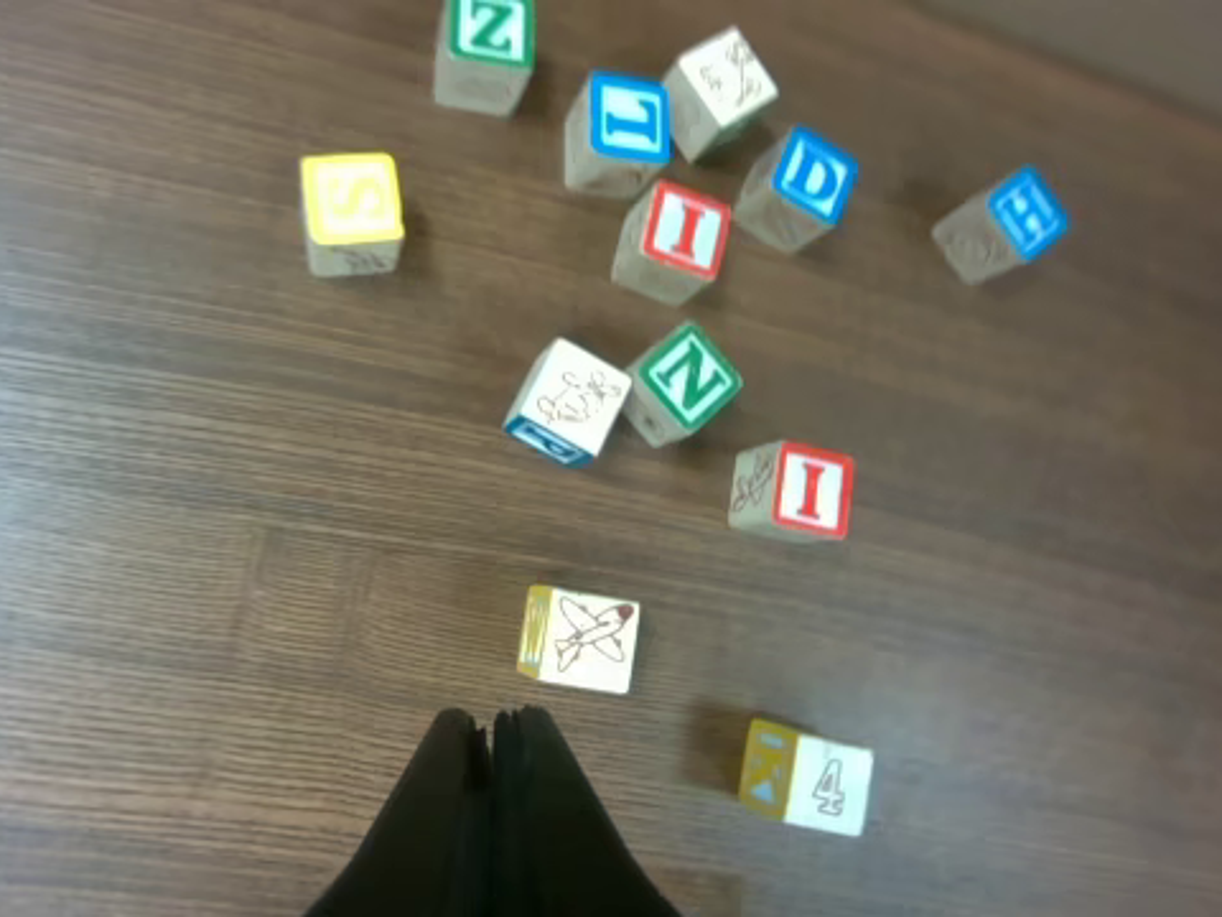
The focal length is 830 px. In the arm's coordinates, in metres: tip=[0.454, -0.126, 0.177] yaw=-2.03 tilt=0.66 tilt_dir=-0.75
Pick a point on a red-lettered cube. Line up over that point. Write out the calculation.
Red-lettered cube: at (793, 480)
Spot straight below the gripper: (373, 656)
Offset right in the picture ≈ 0.141 m
Offset up in the picture ≈ 0.061 m
Picture right, in the arm's axes = (cos(yaw), sin(yaw)) = (cos(-2.03), sin(-2.03)) = (-0.443, -0.896)
Picture up, in the arm's axes = (-sin(yaw), cos(yaw)) = (0.896, -0.443)
Move = offset right × picture right + offset up × picture up = 0.141 × (-0.443, -0.896) + 0.061 × (0.896, -0.443) = (-0.008, -0.153) m
Goal = tip + move = (0.454, -0.126) + (-0.008, -0.153) = (0.446, -0.279) m
Distance to move = √((-0.008)² + (-0.153)²) = 0.153 m
Lined up to begin with (within 0.02 m)? 0.153 ≥ 0.02, so no
